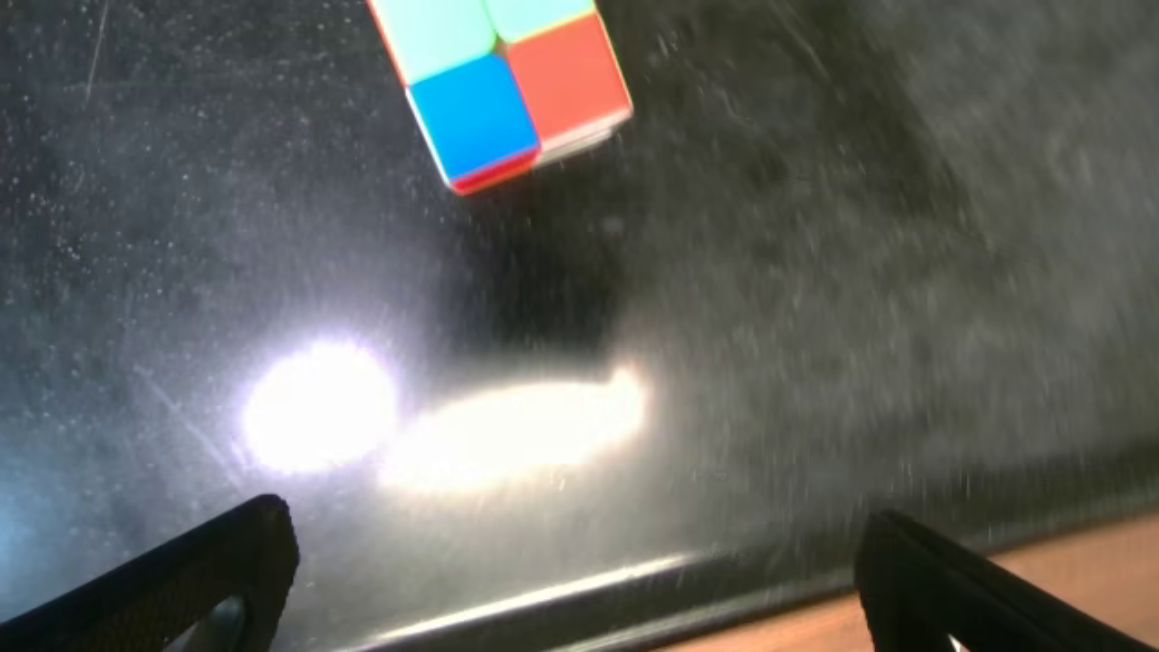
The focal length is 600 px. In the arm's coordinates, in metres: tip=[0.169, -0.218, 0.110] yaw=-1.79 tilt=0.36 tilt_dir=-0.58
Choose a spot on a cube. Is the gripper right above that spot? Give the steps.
Cube: pixel (498, 82)
Spot straight below the gripper: (541, 370)
Offset right in the picture ≈ -0.014 m
Offset up in the picture ≈ 0.081 m
Picture right, in the arm's axes = (cos(yaw), sin(yaw)) = (cos(-1.79), sin(-1.79)) = (-0.217, -0.976)
Picture up, in the arm's axes = (-sin(yaw), cos(yaw)) = (0.976, -0.217)
Move = offset right * picture right + offset up * picture up = -0.014 * (-0.217, -0.976) + 0.081 * (0.976, -0.217) = (0.082, -0.004) m
Target = tip + move = (0.169, -0.218) + (0.082, -0.004) = (0.251, -0.222) m
Distance to move = sqrt(0.082^2 + (-0.004)^2) = 0.082 m
Lined up (within 0.02 m)? 0.082 >= 0.02, so no
